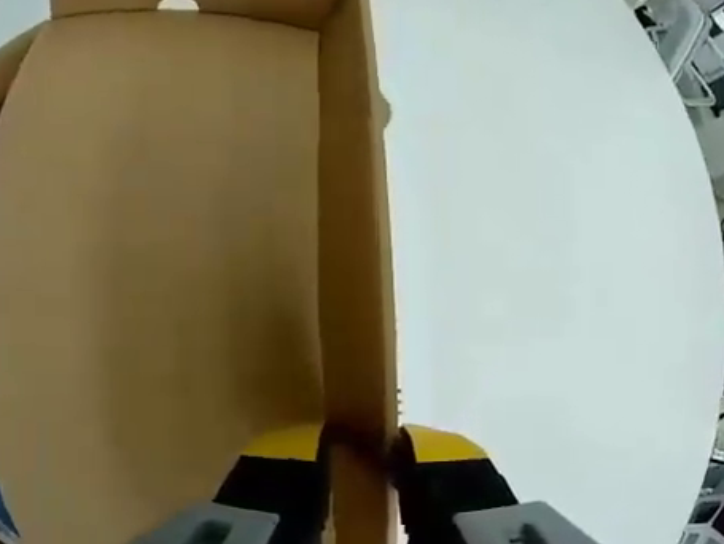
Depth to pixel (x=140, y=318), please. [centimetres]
roughly 10.3 centimetres
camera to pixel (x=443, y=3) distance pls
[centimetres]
roughly 21.8 centimetres
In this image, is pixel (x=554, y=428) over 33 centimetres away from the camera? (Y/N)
N
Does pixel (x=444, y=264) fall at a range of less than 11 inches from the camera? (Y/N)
Y
